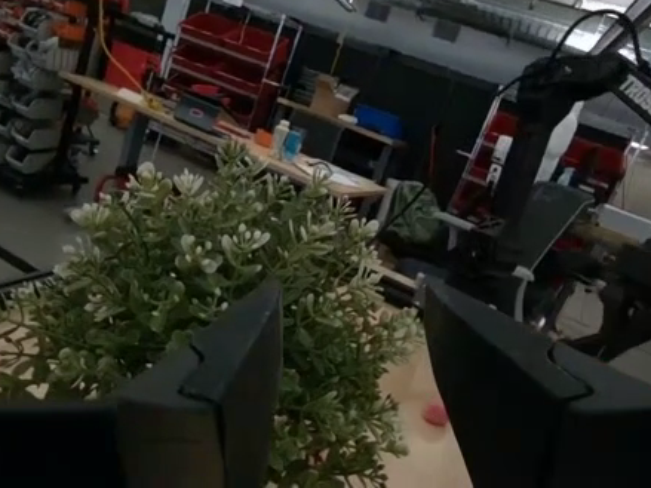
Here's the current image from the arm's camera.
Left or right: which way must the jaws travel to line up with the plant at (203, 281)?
left
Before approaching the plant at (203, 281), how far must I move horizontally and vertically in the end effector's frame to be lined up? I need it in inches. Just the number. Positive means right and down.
-2.1, 1.2
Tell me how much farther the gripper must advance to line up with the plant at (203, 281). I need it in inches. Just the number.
2.9
